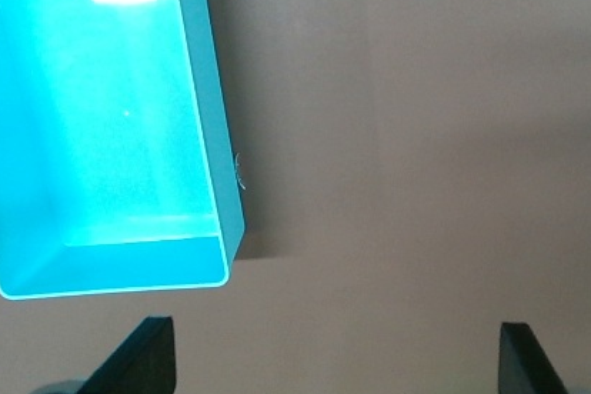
Find the gripper displacement, left-right and up-down in the camera view, that aligns it with the empty bin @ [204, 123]. [cm] Number only. Count left and up as positive.
Answer: [15.0, 5.0]
How far back from the lens is the empty bin in cm? Number only.
Answer: 52.5
